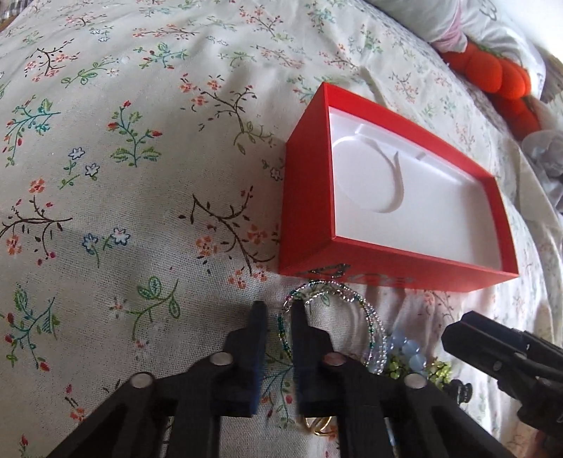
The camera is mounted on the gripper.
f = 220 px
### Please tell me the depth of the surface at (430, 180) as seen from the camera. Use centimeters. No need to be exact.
16

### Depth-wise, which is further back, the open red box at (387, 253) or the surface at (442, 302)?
surface at (442, 302)

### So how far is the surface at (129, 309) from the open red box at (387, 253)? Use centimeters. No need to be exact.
11

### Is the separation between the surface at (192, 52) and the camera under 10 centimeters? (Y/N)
N

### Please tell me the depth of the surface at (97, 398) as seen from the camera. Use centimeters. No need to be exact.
8

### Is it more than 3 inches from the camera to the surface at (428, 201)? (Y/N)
Y

